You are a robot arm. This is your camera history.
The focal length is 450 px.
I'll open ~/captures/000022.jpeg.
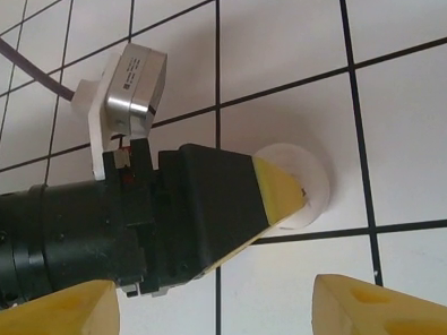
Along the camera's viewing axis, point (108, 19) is 437 mm out.
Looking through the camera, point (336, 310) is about 79 mm away.
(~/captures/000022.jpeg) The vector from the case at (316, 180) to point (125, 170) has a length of 116 mm.
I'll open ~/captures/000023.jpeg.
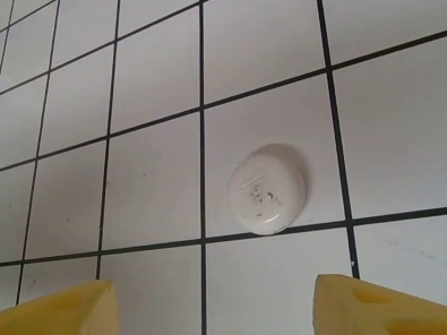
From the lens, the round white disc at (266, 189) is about 267 mm away.
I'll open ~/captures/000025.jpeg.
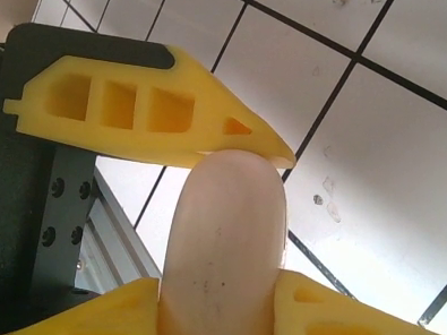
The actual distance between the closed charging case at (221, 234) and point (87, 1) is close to 469 mm.
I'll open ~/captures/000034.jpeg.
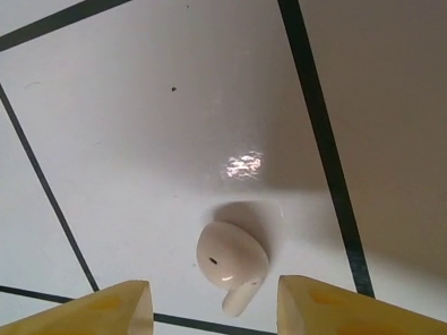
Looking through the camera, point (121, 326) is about 71 mm away.
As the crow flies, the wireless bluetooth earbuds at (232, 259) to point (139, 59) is 53 mm.
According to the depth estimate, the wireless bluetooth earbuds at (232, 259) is 110 mm from the camera.
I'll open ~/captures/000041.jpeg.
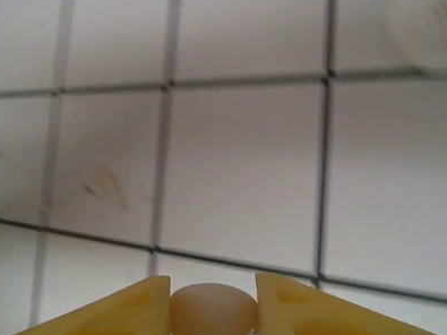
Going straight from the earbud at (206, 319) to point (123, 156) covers 209 mm.
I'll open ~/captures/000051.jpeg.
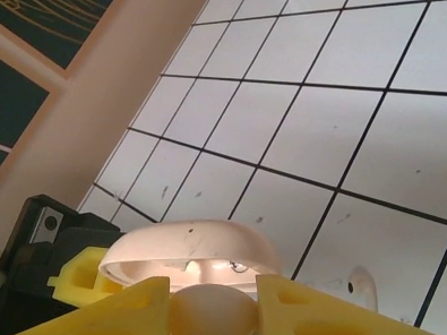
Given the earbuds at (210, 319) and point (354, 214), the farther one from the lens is point (354, 214).
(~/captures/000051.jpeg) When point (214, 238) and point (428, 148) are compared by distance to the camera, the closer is point (214, 238).
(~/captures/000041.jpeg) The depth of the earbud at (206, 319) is 91 mm.
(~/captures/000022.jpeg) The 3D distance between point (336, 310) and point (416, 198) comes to 178 mm.
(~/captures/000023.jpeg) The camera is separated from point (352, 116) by 273 mm.
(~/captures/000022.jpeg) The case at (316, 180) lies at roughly 259 mm from the camera.
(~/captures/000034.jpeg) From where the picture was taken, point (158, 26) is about 98 mm away.
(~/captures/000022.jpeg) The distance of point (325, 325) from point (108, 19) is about 416 mm.
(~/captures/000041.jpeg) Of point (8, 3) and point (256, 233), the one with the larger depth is point (8, 3).
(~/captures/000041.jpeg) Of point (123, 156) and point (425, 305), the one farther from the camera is point (123, 156).
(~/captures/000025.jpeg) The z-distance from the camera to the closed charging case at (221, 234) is 84 mm.
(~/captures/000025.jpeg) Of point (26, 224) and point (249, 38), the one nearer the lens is point (26, 224).
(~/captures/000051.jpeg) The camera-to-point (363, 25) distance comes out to 451 mm.
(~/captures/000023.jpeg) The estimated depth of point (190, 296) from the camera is 301 mm.
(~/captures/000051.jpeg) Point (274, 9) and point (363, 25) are 161 mm apart.
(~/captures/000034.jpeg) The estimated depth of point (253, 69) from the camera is 92 mm.
